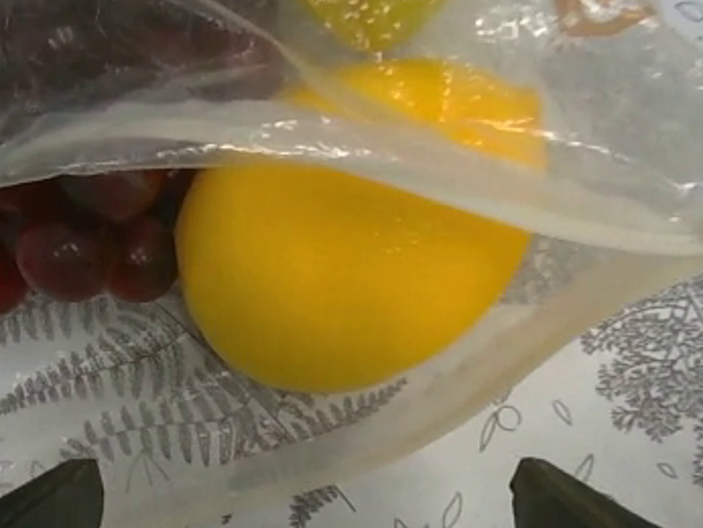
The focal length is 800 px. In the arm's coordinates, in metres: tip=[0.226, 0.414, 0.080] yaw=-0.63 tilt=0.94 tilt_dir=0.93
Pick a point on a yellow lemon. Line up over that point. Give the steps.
Yellow lemon: pixel (326, 281)
Going straight down, the gripper lands at: (303, 463)
Error right in the image ≈ 0.005 m
Error up in the image ≈ 0.038 m
Image right, in the arm's axes = (cos(yaw), sin(yaw)) = (cos(-0.63), sin(-0.63)) = (0.808, -0.589)
Image up, in the arm's axes = (-sin(yaw), cos(yaw)) = (0.589, 0.808)
Move = error right × image right + error up × image up = 0.005 × (0.808, -0.589) + 0.038 × (0.589, 0.808) = (0.026, 0.028) m
New position = tip + move = (0.226, 0.414) + (0.026, 0.028) = (0.252, 0.442) m
Distance to move = √(0.026² + 0.028²) = 0.038 m
Lined up before moving (within 0.02 m)? 0.038 ≥ 0.02, so no
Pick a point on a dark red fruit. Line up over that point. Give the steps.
Dark red fruit: pixel (145, 271)
Going straight down, the gripper lands at: (303, 463)
Error right in the image ≈ -0.039 m
Error up in the image ≈ 0.047 m
Image right, in the arm's axes = (cos(yaw), sin(yaw)) = (cos(-0.63), sin(-0.63)) = (0.808, -0.589)
Image up, in the arm's axes = (-sin(yaw), cos(yaw)) = (0.589, 0.808)
Move = error right × image right + error up × image up = -0.039 × (0.808, -0.589) + 0.047 × (0.589, 0.808) = (-0.004, 0.061) m
New position = tip + move = (0.226, 0.414) + (-0.004, 0.061) = (0.222, 0.475) m
Distance to move = √((-0.004)² + 0.061²) = 0.061 m
Lined up before moving (within 0.02 m)? 0.061 ≥ 0.02, so no
